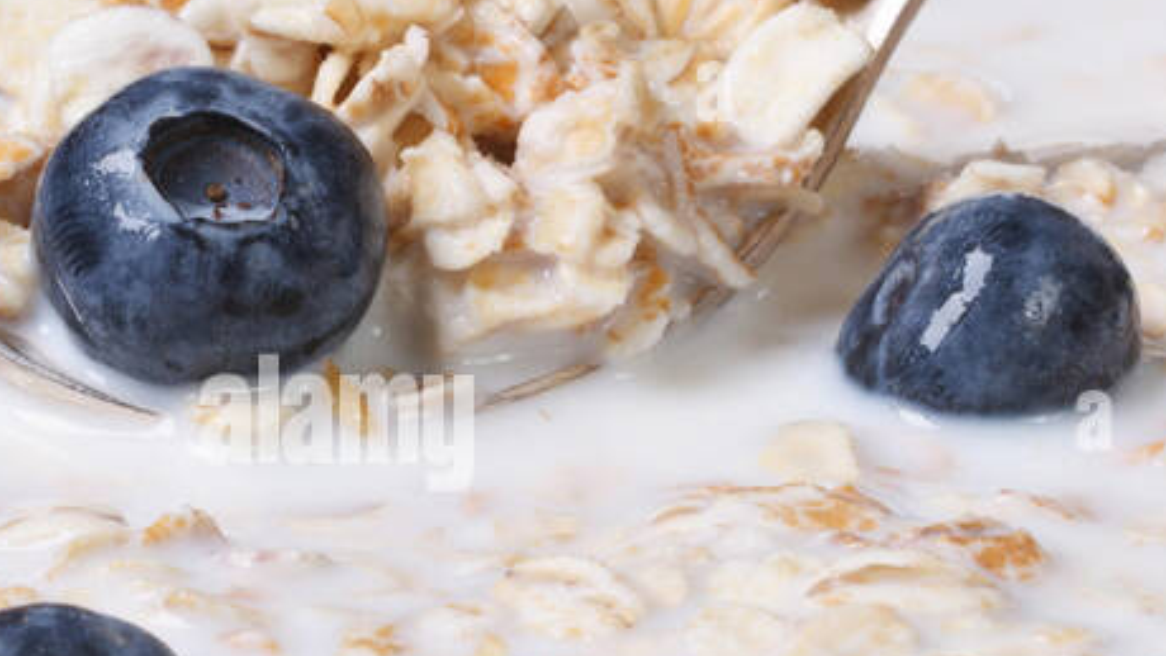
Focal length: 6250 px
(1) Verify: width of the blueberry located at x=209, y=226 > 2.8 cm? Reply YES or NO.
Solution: NO
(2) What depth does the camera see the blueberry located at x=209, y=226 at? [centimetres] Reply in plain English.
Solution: Around 30 cm.
